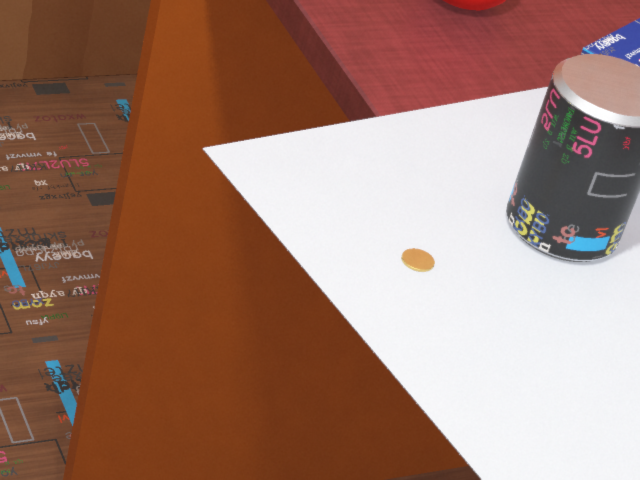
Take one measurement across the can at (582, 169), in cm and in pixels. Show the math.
Real size: about 12.6 cm
Edges: (552, 256), (621, 59)
Size in pixels = sqrt((621 - 552)^2 + (256 - 59)^2) = 209 px
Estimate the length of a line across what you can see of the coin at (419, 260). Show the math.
Real size: about 2.0 cm
Edges: (402, 254), (433, 265)
Size in pixels = sqrt((433 - 402)^2 + (265 - 254)^2) = 33 px
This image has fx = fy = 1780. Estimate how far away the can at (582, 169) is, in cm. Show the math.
Distance from the camera = focal length * real size / size in pixels = 1780 * 12.6 / 209 = 107.3 cm
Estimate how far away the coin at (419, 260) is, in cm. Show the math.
Distance from the camera = focal length * real size / size in pixels = 1780 * 2.0 / 33 = 107.9 cm
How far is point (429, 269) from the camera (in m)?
1.062
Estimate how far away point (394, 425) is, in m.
1.995
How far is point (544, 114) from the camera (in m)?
1.069
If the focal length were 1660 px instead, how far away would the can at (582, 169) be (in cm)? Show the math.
Distance from the camera = focal length * real size / size in pixels = 1660 * 12.6 / 209 = 100.1 cm
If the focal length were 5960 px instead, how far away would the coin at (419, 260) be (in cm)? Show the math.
Distance from the camera = focal length * real size / size in pixels = 5960 * 2.0 / 33 = 361.2 cm
